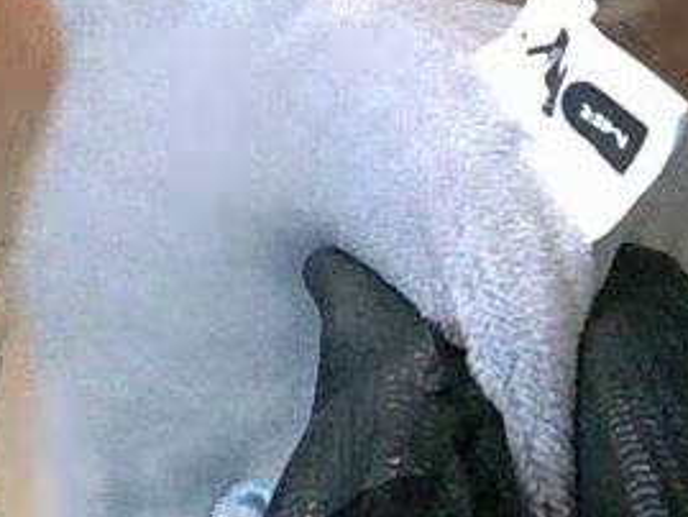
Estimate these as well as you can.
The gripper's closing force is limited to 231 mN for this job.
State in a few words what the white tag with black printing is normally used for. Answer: labelling or identifying something
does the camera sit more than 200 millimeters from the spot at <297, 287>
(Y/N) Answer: N.
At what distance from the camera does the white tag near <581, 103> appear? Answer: Roughly 82 millimeters.
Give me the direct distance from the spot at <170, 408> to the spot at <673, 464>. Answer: Roughly 80 millimeters.
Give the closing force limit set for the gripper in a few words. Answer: 231 mN
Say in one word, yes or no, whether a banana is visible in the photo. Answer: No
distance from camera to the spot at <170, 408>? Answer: Roughly 129 millimeters.
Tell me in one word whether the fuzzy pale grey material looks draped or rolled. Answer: Draped
